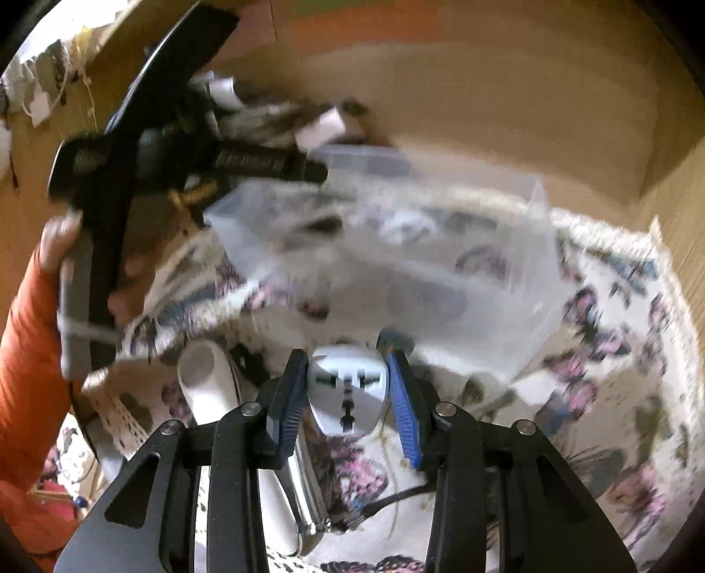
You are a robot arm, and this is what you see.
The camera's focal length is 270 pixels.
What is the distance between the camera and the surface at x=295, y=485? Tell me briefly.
0.119 meters from the camera.
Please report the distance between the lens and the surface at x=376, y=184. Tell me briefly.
Looks like 0.307 meters.
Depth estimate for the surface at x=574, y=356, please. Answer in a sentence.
The surface at x=574, y=356 sits about 0.147 meters away.
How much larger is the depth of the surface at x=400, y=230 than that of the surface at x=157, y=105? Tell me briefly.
Just about 0.198 meters.
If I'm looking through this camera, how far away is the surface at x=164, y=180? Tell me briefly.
About 0.084 meters from the camera.
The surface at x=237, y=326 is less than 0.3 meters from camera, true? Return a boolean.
true
